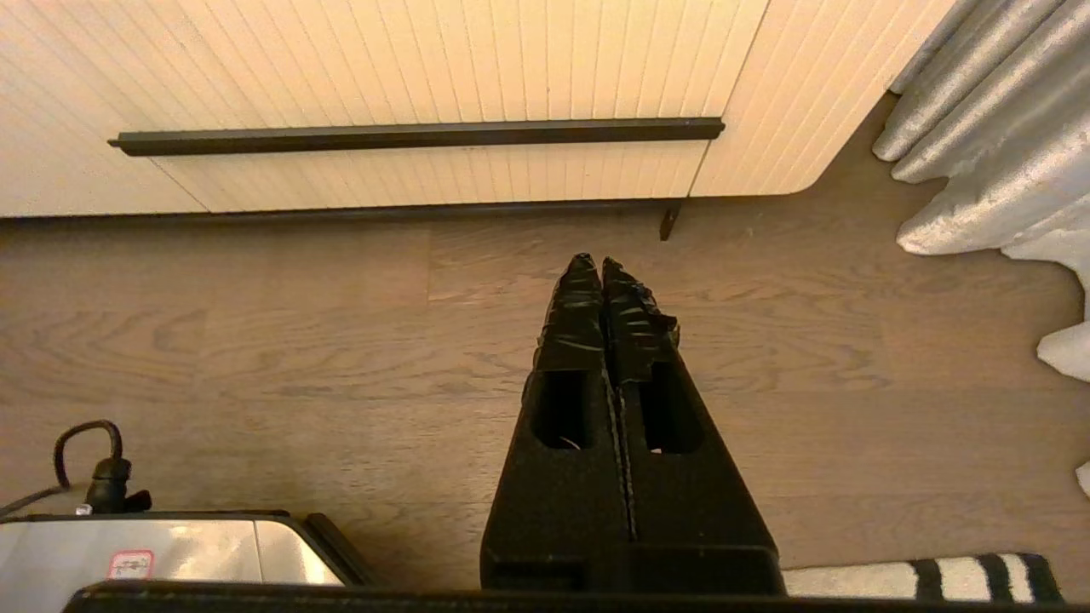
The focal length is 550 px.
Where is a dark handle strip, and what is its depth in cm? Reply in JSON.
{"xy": [691, 128], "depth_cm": 53.0}
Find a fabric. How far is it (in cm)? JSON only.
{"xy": [989, 120], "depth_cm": 66.4}
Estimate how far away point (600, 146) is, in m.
0.57
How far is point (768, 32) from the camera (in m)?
0.44
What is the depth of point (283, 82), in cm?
47.9
